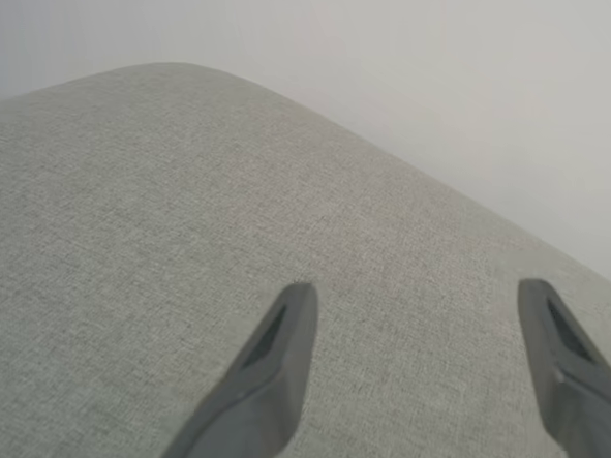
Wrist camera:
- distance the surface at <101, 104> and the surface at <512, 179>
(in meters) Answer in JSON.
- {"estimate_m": 0.476}
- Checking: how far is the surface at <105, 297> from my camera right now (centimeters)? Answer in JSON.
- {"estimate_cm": 24.0}
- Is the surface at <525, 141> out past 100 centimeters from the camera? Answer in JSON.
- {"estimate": false}
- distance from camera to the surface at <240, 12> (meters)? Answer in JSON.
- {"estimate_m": 0.672}
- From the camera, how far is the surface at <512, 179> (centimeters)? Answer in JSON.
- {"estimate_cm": 62.6}
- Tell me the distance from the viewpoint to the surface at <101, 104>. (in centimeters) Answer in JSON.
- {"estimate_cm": 37.0}
